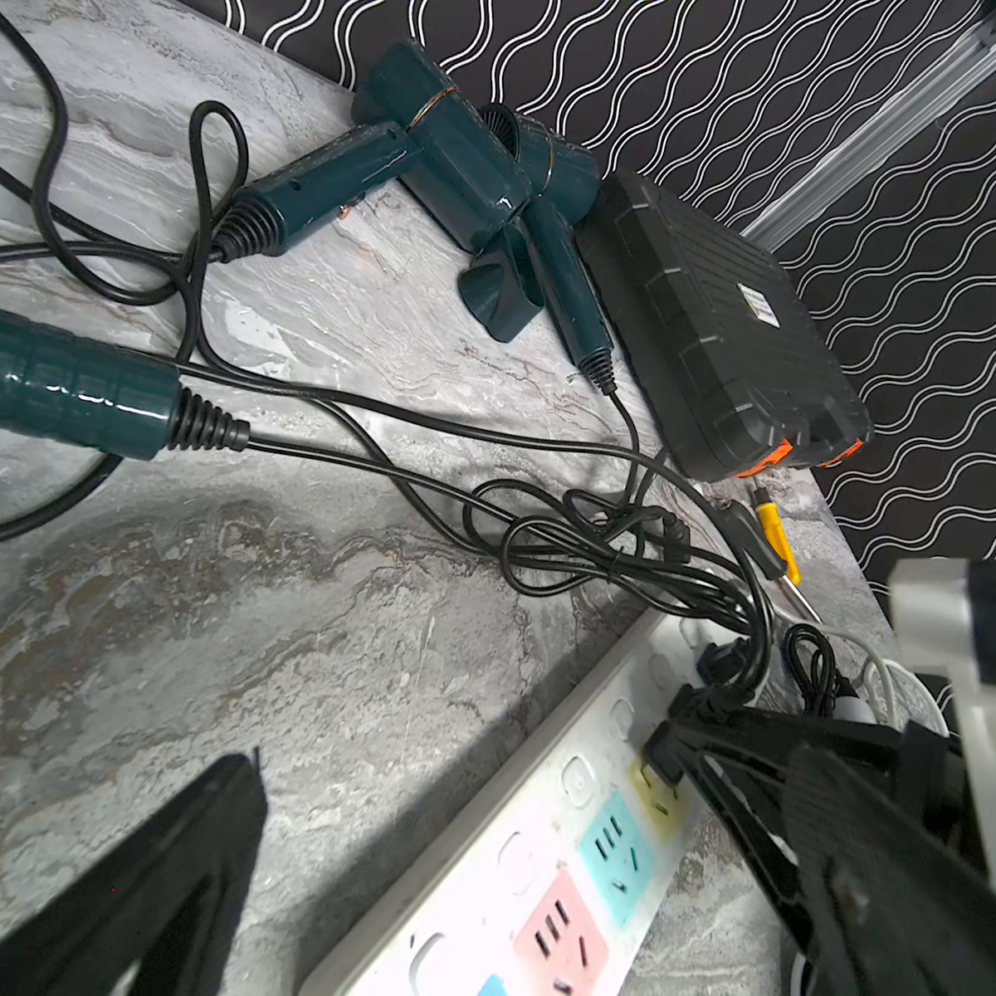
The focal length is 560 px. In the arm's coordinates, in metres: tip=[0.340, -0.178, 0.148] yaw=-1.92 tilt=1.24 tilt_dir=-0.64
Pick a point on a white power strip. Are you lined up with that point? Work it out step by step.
White power strip: at (520, 910)
Going straight down, the gripper lands at: (262, 859)
Error right in the picture ≈ 0.082 m
Error up in the picture ≈ -0.012 m
Picture right, in the arm's axes = (cos(yaw), sin(yaw)) = (cos(-1.92), sin(-1.92)) = (-0.342, -0.940)
Picture up, in the arm's axes = (-sin(yaw), cos(yaw)) = (0.940, -0.342)
Move = error right × picture right + error up × picture up = 0.082 × (-0.342, -0.940) + (-0.012) × (0.940, -0.342) = (-0.039, -0.073) m
Goal = tip + move = (0.340, -0.178) + (-0.039, -0.073) = (0.301, -0.251) m
Distance to move = √((-0.039)² + (-0.073)²) = 0.083 m
Lined up (within 0.02 m)? 0.083 ≥ 0.02, so no
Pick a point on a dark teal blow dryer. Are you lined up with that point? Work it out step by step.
Dark teal blow dryer: at (510, 184)
Going straight down, the gripper lands at: (262, 859)
Error right in the picture ≈ 0.040 m
Error up in the picture ≈ 0.354 m
Picture right, in the arm's axes = (cos(yaw), sin(yaw)) = (cos(-1.92), sin(-1.92)) = (-0.342, -0.940)
Picture up, in the arm's axes = (-sin(yaw), cos(yaw)) = (0.940, -0.342)
Move = error right × picture right + error up × picture up = 0.040 × (-0.342, -0.940) + 0.354 × (0.940, -0.342) = (0.319, -0.159) m
Goal = tip + move = (0.340, -0.178) + (0.319, -0.159) = (0.659, -0.337) m
Distance to move = √(0.319² + (-0.159)²) = 0.356 m
Lined up (within 0.02 m)? 0.356 ≥ 0.02, so no
